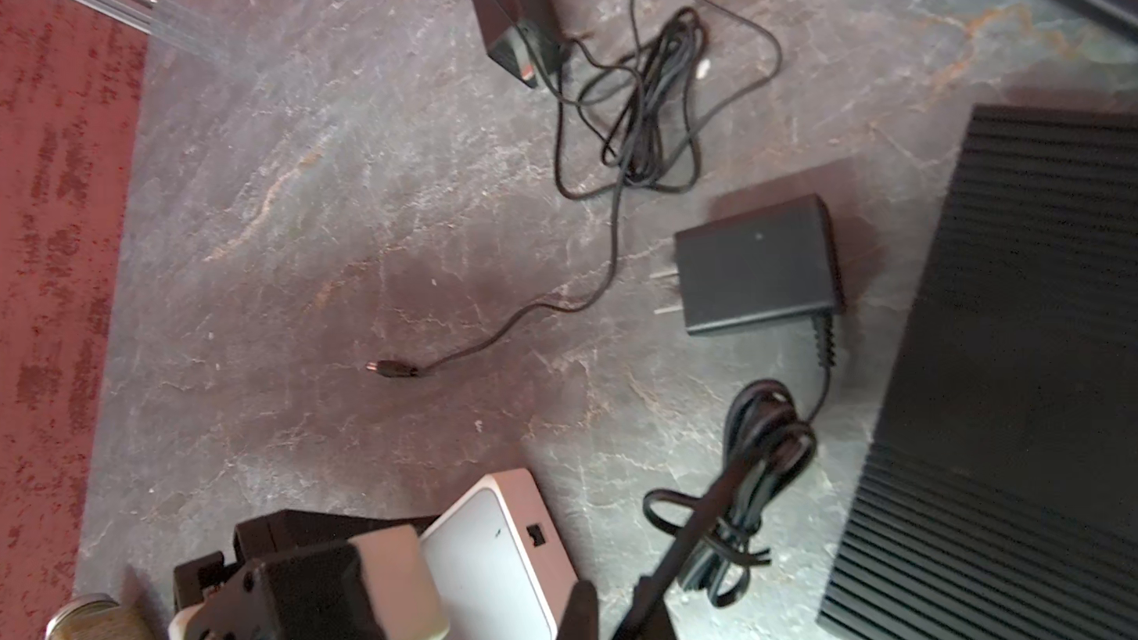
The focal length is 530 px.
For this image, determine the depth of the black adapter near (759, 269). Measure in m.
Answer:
0.171m
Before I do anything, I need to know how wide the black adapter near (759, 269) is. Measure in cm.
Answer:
3.5cm
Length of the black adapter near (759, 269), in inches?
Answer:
2.0in
